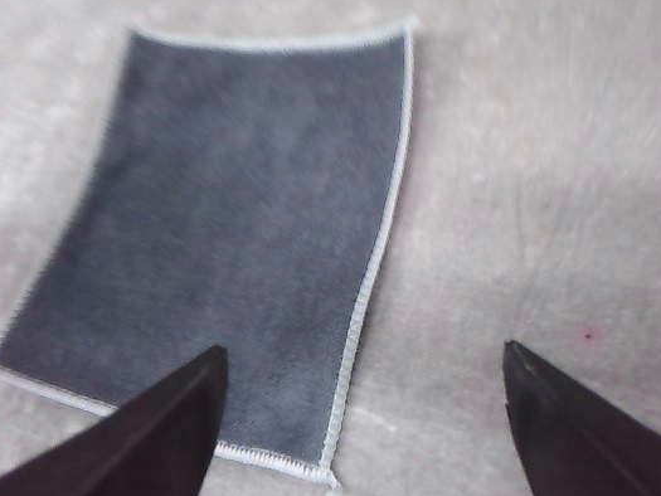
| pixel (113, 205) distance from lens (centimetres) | 38.5 |
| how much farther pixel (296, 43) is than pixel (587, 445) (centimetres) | 29.7 |
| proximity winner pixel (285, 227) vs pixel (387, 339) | pixel (387, 339) |
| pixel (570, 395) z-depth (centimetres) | 9.8 |
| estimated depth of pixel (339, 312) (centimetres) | 28.7 |
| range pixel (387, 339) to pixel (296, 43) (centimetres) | 21.8 |
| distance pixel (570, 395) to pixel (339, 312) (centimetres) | 19.3 |
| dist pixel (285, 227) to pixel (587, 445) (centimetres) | 25.1 |
